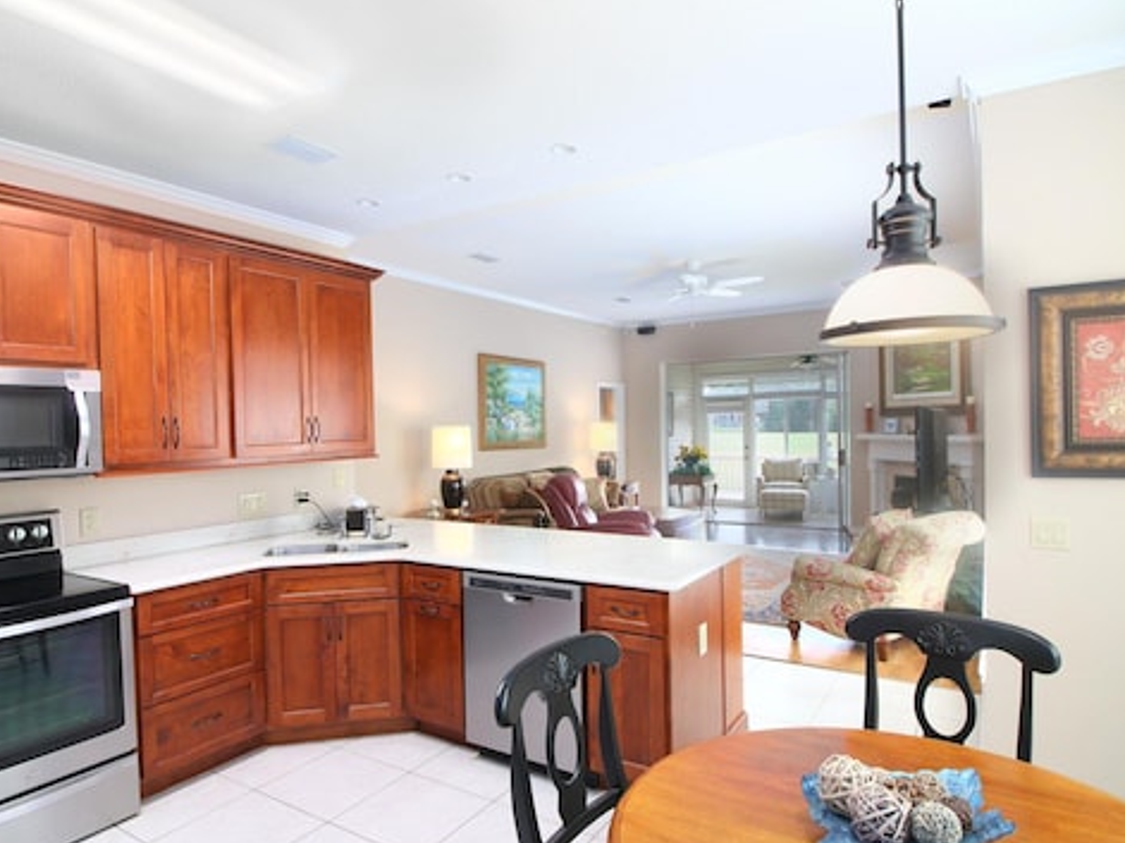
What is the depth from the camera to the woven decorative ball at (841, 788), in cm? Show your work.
Edge pixels: (859, 759), (826, 806)
Real span across the view ≈ 9.8 cm
Span in the image = √((859 − 826)² + (806 − 759)²) = 57 px
Focal length ≈ 680 px
Depth = focal length × real span ÷ span in the image = 680 × 9.8 ÷ 57 = 116.9 cm
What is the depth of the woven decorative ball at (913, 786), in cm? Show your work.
Edge pixels: (880, 783), (942, 783)
Real span across the view ≈ 10.8 cm
Span in the image = 942 − 880 = 62 px
Depth = focal length × real span ÷ span in the image = 680 × 10.8 ÷ 62 = 118.5 cm
